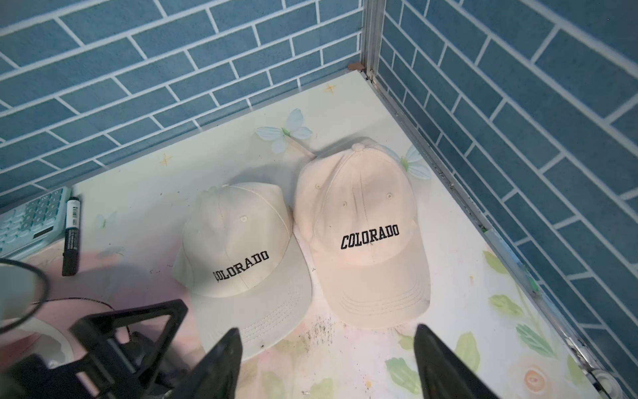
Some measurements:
Please estimate how far the beige cap at 355,204 lies ahead of the gripper tips along its pointing axis.
Options: 11.0 cm | 42.4 cm | 21.6 cm
21.6 cm
The beige cap at 355,204, relative to the gripper: left side or right side?
Options: right | left
right
